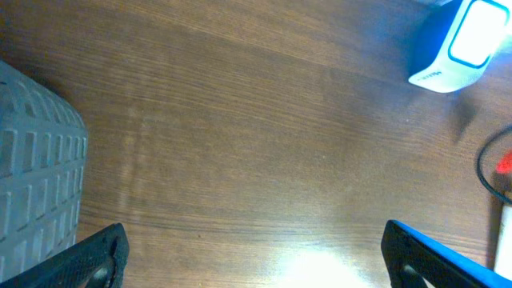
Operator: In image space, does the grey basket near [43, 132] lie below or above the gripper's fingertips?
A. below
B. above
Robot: B. above
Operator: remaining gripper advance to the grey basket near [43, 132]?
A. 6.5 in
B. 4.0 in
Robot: B. 4.0 in
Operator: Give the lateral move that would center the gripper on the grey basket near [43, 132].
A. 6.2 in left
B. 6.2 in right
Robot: A. 6.2 in left
